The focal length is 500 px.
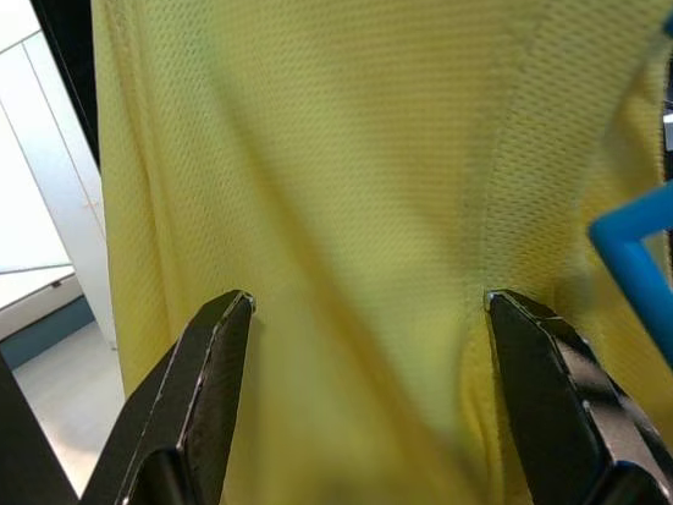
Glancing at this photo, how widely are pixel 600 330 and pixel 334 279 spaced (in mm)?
56

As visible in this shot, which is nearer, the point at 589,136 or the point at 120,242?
the point at 589,136

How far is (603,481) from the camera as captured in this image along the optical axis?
6.7 cm

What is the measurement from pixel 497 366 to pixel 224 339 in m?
0.054

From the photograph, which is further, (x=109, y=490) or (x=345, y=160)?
(x=345, y=160)

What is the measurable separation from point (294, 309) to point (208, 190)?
3.5 cm

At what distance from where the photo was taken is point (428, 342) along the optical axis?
0.106 meters

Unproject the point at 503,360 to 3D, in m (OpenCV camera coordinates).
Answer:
(0.032, 0.021, 0.096)

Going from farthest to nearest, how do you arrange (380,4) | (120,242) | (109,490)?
(120,242), (380,4), (109,490)

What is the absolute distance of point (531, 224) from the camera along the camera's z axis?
0.092 m

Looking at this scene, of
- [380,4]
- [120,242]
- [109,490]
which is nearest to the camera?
[109,490]

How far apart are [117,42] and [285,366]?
0.085 metres

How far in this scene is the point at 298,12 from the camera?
0.096 meters

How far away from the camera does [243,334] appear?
10.2cm

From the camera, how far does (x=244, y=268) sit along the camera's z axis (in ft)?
0.389

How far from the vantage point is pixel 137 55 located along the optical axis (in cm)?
11.0

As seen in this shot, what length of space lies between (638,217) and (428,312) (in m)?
0.043

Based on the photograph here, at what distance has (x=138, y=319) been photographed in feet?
0.422

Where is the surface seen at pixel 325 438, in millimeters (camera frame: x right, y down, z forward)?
(-3, 47, 126)

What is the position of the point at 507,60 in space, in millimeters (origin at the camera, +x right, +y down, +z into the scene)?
(27, -30, 78)

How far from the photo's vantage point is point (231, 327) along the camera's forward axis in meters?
0.095
